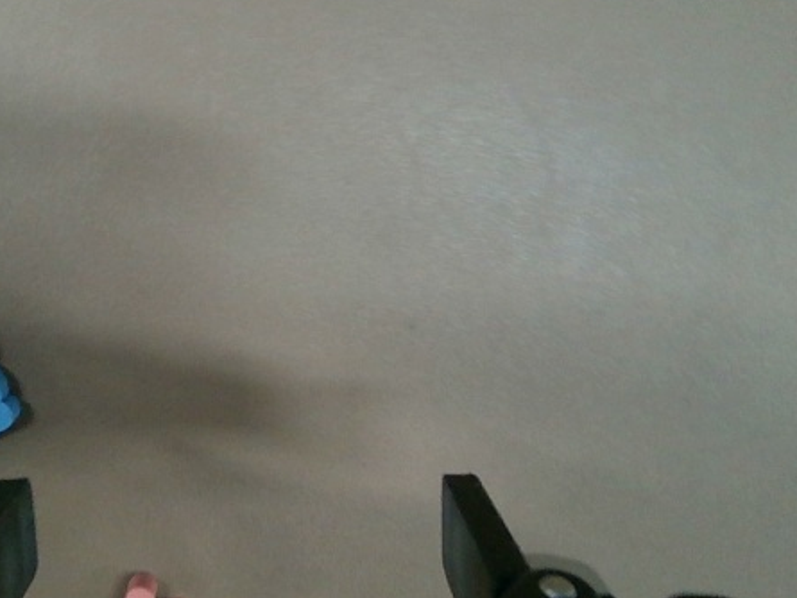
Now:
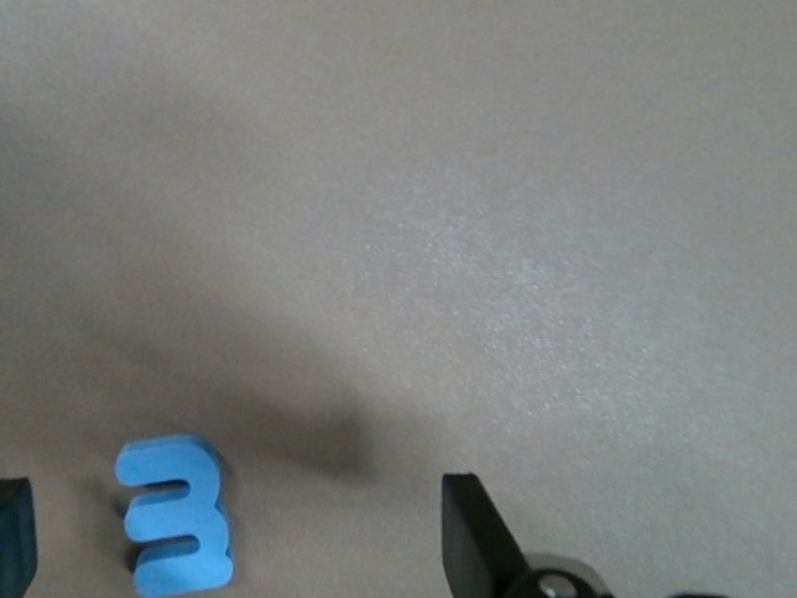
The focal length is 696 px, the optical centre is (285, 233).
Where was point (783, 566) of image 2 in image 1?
[490, 280]
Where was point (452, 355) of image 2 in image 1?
[146, 185]
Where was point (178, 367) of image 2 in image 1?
out of view
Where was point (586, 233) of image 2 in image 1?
[229, 45]
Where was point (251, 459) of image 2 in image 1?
[6, 321]
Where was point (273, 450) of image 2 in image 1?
[21, 308]
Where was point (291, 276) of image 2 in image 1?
out of view
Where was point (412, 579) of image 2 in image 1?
[176, 381]
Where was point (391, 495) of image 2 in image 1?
[134, 317]
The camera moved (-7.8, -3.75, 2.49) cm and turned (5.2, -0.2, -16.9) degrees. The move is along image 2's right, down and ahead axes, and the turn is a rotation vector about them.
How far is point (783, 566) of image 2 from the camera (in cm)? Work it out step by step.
In image 1: (490, 280)
Lens distortion: small
Corrected for the turn = (490, 280) rotated by (-5.2, 0.2, 16.9) degrees = (463, 402)
Disparity in x = 463 - 783 = -320 px
Pixels from centre = 463 - 285 = 178 px
Depth = (focal length * move right - pixels from centre * move ahead) / disparity = (696 * (-7.8) - 178 * 2.49) / (-320) = (-5428.8 - 443.22) / (-320) = -5872.02 / (-320) = 18.4 cm
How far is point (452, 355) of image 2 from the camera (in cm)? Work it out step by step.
In image 1: (146, 185)
Lens distortion: small
Corrected for the turn = (146, 185) rotated by (-5.2, 0.2, 16.9) degrees = (160, 210)
Disparity in x = 160 - 452 = -292 px
Pixels from centre = 160 - 285 = -125 px
Depth = (focal length * move right - pixels from centre * move ahead) / disparity = (696 * (-7.8) - (-125) * 2.49) / (-292) = (-5428.8 - (-311.25)) / (-292) = -5117.55 / (-292) = 17.5 cm
